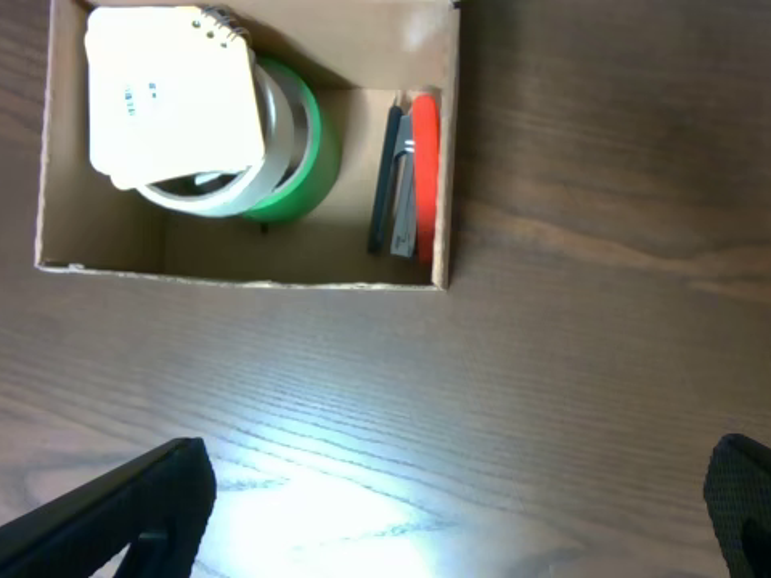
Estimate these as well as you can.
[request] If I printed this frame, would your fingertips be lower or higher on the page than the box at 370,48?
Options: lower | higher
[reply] lower
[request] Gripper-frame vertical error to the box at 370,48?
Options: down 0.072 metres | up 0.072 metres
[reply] up 0.072 metres
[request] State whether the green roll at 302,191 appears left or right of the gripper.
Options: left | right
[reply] left
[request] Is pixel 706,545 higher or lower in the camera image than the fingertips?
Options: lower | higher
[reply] lower
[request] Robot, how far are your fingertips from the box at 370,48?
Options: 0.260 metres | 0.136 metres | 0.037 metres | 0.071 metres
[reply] 0.260 metres
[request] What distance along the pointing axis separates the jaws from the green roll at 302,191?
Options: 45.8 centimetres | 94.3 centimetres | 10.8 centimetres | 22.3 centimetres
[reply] 22.3 centimetres
